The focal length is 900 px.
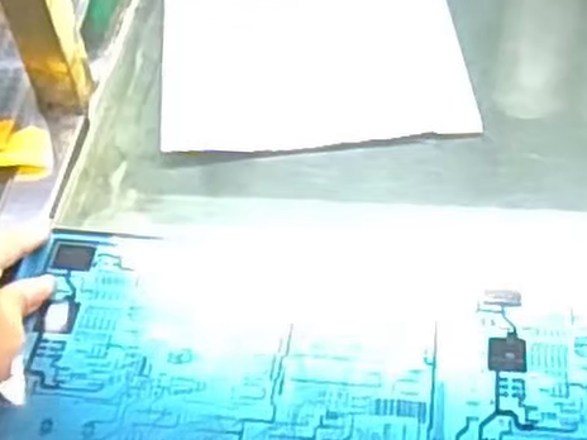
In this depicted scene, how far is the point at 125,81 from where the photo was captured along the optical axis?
654mm

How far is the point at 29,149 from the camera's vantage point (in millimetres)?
604

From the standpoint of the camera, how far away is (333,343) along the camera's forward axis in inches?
19.97

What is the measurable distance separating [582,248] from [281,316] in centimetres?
18.7

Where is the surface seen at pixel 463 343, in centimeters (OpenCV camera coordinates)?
(9.6, 6.9, 50.2)

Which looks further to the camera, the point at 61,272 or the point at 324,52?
the point at 324,52

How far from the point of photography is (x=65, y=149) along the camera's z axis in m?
0.612

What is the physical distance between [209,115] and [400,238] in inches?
6.55

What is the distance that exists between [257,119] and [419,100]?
0.370ft

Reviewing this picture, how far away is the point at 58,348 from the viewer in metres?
0.518

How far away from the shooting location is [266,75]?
2.137 ft

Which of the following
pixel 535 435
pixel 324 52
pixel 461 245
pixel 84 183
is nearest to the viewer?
pixel 535 435

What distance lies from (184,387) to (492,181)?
0.233m

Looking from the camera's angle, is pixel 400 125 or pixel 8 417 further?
pixel 400 125

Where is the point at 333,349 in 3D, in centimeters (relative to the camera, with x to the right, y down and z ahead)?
(2.3, 7.2, 50.5)

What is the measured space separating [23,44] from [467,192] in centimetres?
29.2

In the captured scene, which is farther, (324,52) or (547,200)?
(324,52)

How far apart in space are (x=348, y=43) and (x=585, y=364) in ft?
0.989

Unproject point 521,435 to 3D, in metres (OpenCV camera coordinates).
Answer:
(0.120, 0.113, 0.467)

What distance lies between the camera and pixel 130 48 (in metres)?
0.676

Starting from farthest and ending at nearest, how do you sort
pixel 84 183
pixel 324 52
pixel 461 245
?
pixel 324 52
pixel 84 183
pixel 461 245

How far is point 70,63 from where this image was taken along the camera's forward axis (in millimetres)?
590

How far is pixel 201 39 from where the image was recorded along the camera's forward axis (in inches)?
26.44
